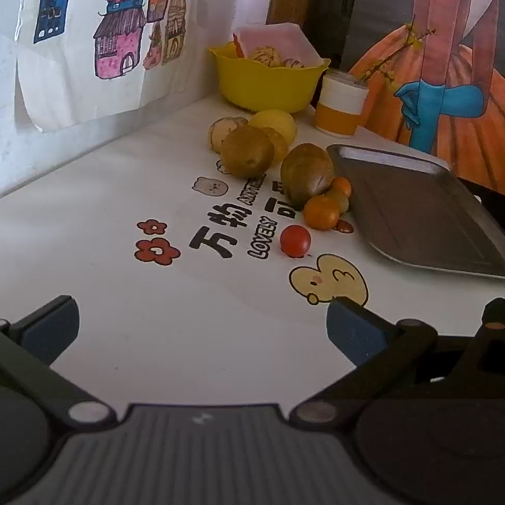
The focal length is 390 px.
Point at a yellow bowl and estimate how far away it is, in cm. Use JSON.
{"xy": [265, 80], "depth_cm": 58.4}
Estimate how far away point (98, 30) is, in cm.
32.7
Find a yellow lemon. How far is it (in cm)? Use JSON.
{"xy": [273, 121], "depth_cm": 46.4}
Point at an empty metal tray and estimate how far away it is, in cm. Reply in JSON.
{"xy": [430, 213], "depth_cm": 40.4}
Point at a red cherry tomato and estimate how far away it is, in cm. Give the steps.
Position in the image: (295, 239)
Edges: (295, 224), (295, 258)
Size in the image = 258 - 224 = 34 px
Physical size ≈ 2.5 cm
Distance from the camera = focal length · physical size / size in the image = 390 · 2.5 / 34 = 28.7 cm
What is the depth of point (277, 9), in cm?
69.6
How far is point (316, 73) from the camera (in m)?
0.592
